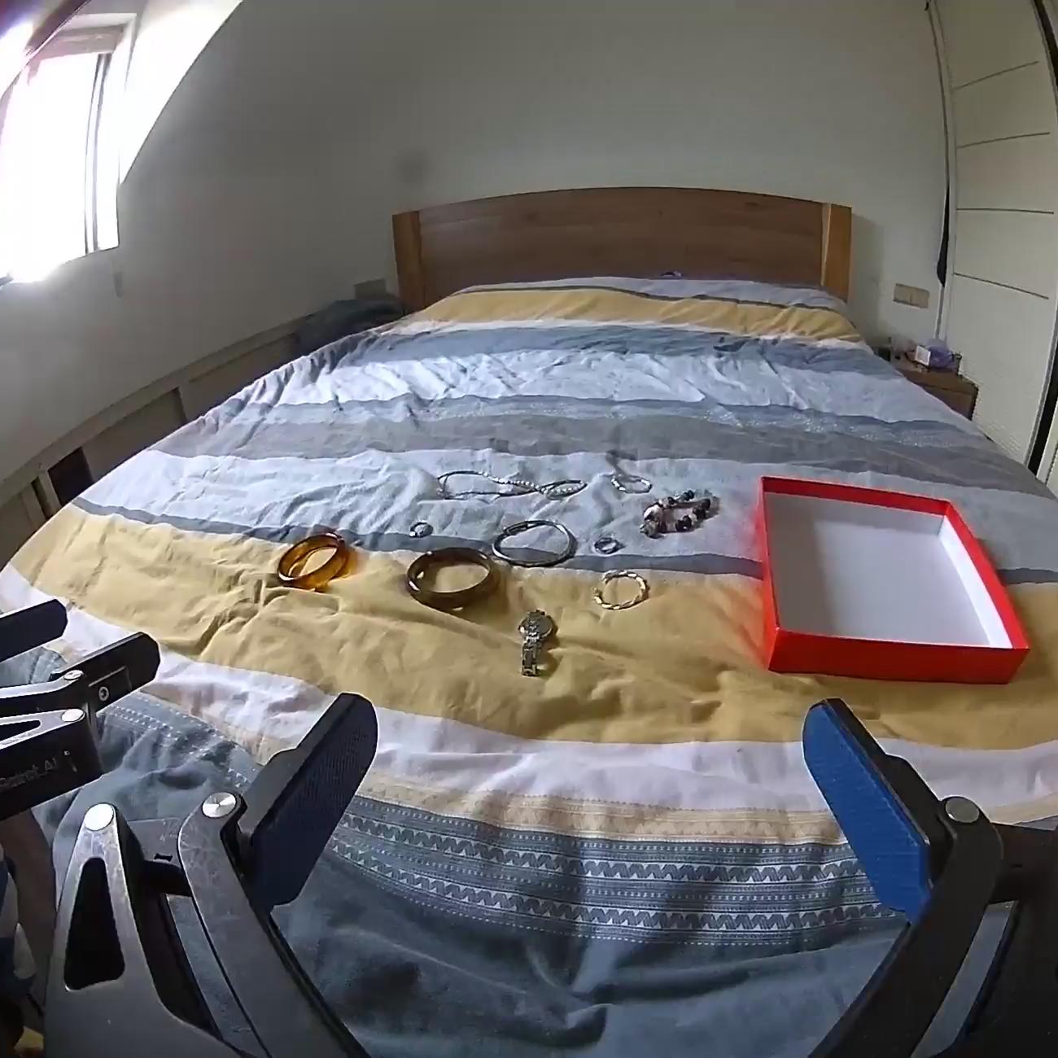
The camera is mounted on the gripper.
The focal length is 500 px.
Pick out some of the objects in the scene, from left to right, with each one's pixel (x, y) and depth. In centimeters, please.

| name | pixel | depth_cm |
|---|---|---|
| brown bangle | [295, 557] | 42.6 |
| brown bangle | [426, 565] | 41.0 |
| silver ring | [623, 482] | 52.8 |
| red box | [859, 581] | 37.9 |
| wooden nightstand | [957, 391] | 144.9 |

